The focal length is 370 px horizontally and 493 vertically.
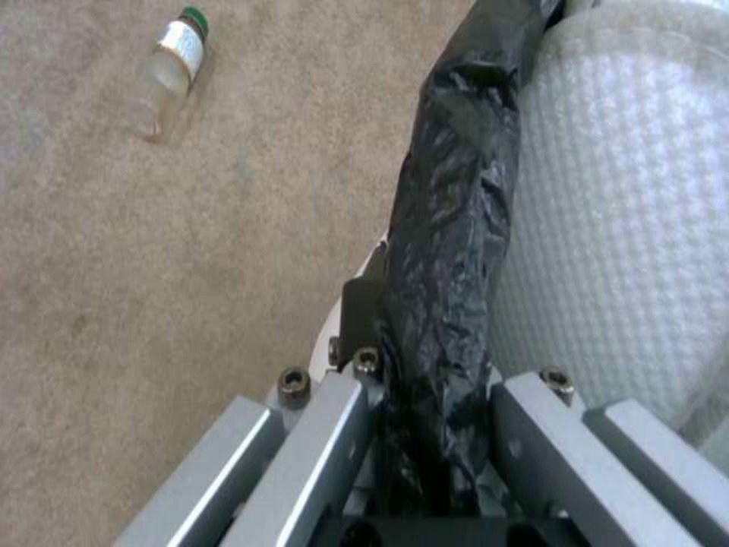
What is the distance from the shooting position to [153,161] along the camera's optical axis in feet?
1.510

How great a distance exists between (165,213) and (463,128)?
16.85 inches

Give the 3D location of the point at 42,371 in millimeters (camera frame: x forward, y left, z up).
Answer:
(348, 303, -68)

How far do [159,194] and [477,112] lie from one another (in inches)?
17.46

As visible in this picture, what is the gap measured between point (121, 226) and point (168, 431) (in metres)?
0.188

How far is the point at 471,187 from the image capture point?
0.312ft

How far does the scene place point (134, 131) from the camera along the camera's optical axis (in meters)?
0.469

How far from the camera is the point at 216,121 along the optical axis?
0.507 meters

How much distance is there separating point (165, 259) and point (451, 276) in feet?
1.341

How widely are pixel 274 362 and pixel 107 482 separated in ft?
0.546

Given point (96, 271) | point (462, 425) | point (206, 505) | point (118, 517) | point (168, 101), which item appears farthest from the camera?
point (168, 101)

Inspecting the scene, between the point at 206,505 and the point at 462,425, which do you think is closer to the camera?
the point at 206,505

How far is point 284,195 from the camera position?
490mm

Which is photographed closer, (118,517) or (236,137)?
(118,517)

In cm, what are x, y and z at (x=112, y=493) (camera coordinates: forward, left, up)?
(32.7, 22.3, -14.5)

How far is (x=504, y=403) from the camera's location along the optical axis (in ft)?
0.289

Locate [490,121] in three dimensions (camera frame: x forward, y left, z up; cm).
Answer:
(10.1, -3.4, 3.1)

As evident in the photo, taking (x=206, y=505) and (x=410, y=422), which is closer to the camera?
(x=206, y=505)

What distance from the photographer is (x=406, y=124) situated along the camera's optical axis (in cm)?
59.6

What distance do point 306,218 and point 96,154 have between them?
256mm

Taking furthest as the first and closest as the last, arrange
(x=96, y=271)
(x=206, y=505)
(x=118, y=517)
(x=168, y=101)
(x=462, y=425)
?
1. (x=168, y=101)
2. (x=96, y=271)
3. (x=118, y=517)
4. (x=462, y=425)
5. (x=206, y=505)

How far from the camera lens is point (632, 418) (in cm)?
7.7

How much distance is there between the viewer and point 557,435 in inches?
2.84
